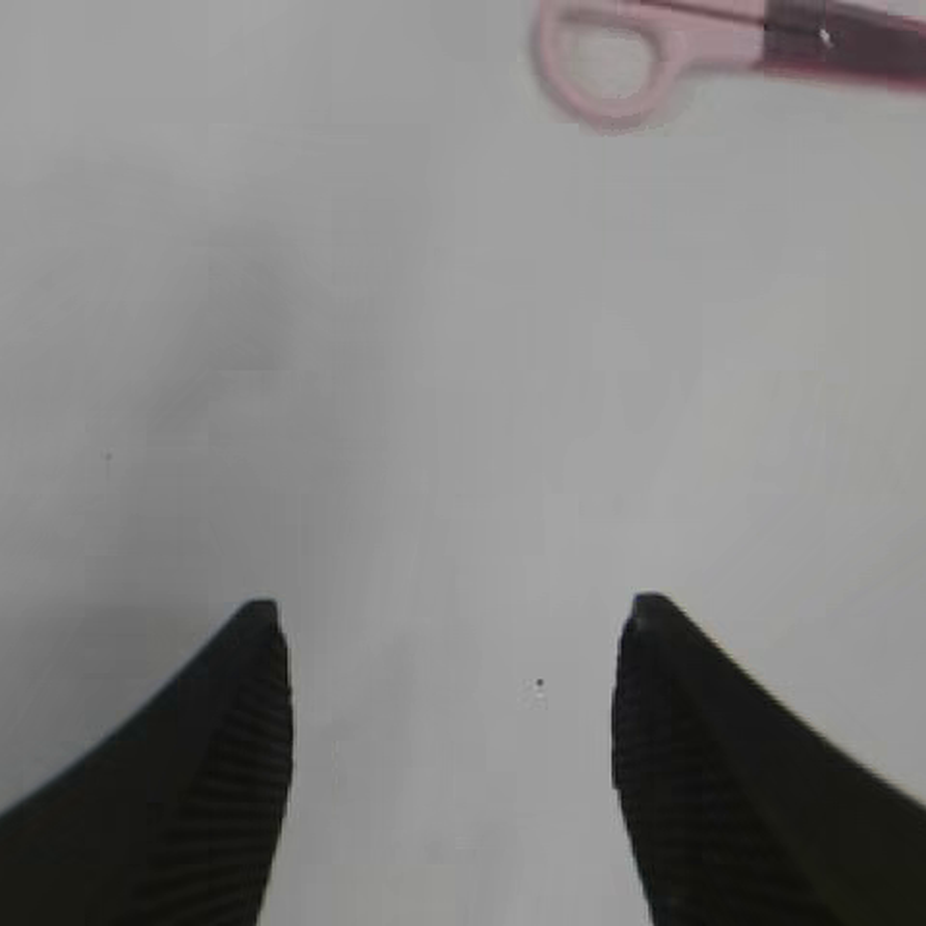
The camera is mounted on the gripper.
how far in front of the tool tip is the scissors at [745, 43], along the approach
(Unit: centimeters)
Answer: 13.8 centimeters
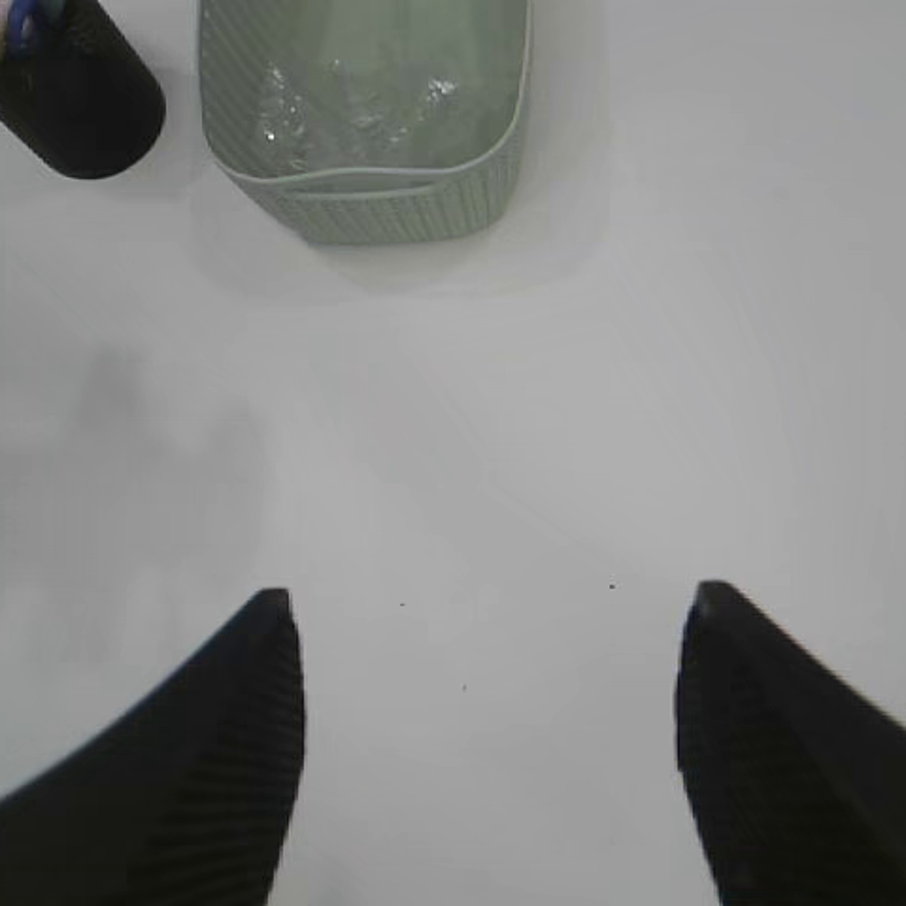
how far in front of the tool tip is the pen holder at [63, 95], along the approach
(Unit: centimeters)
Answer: 39.7 centimeters
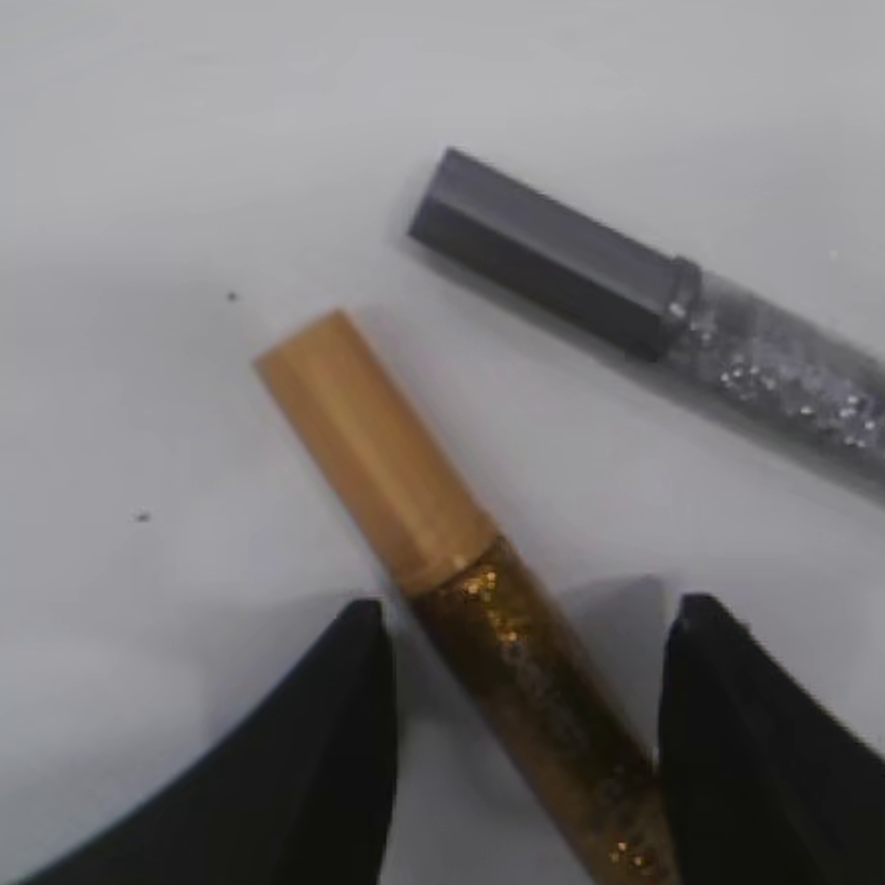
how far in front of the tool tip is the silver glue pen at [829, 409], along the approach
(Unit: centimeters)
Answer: 0.7 centimeters
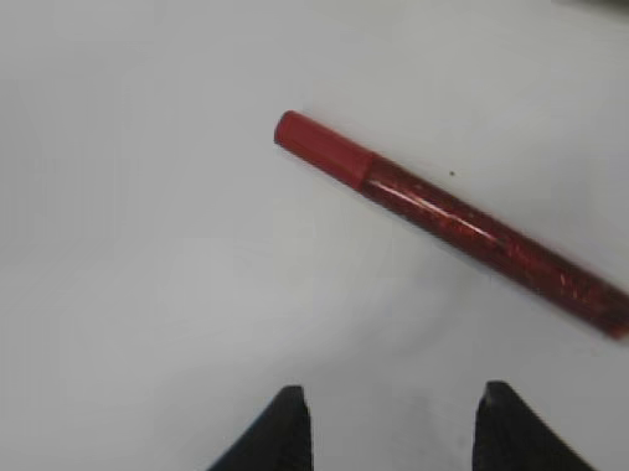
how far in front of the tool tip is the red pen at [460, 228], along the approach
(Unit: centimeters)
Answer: 7.7 centimeters
